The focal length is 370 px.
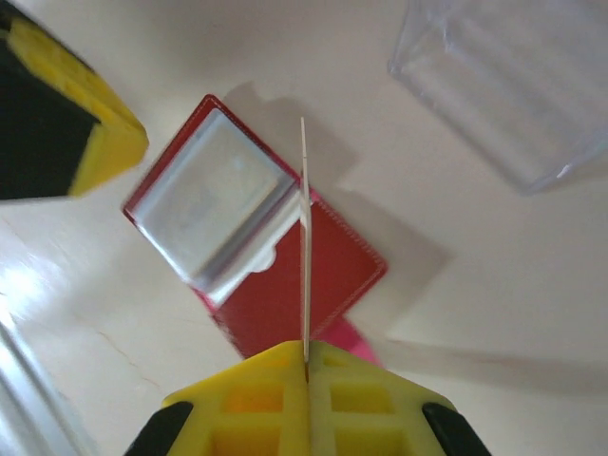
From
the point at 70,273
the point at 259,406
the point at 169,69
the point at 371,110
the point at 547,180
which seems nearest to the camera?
the point at 259,406

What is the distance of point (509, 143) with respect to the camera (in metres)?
0.19

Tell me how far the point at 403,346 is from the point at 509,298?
6.1 centimetres

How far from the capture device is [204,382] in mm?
71

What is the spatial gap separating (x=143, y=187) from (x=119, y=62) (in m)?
0.10

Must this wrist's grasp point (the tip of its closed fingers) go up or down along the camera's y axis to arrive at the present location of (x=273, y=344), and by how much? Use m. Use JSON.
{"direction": "down", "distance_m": 0.036}

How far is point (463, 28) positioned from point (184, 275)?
0.707 feet

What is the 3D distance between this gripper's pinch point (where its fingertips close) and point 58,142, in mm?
121

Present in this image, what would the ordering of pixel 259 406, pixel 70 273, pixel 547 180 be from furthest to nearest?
pixel 70 273
pixel 547 180
pixel 259 406

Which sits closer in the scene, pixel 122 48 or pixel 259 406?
pixel 259 406

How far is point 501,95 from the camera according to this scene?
0.19 meters

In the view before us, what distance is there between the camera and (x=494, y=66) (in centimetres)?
19.4

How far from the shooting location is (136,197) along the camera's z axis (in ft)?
0.84

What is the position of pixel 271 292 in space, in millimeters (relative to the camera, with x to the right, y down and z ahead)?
(-19, 38, 224)

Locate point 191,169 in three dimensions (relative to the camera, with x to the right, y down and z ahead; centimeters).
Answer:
(-7.1, -3.8, 24.0)

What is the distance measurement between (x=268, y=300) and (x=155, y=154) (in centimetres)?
12.9

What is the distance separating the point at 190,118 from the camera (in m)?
0.24

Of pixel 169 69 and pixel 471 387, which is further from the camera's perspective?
pixel 169 69

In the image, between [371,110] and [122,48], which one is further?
[122,48]

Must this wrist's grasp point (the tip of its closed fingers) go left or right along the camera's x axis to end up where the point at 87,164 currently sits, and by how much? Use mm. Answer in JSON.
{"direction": "left", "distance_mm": 87}

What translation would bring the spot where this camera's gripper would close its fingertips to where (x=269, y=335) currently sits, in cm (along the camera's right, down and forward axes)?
(-2.1, 3.1, 13.0)

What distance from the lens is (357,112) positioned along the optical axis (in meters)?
0.22

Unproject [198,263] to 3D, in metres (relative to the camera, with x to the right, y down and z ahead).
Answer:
(-0.066, 0.023, 0.237)

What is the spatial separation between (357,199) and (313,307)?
6.8cm

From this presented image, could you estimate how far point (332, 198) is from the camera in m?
0.22

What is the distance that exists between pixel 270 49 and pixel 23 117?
14.9cm

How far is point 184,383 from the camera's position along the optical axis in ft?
0.83
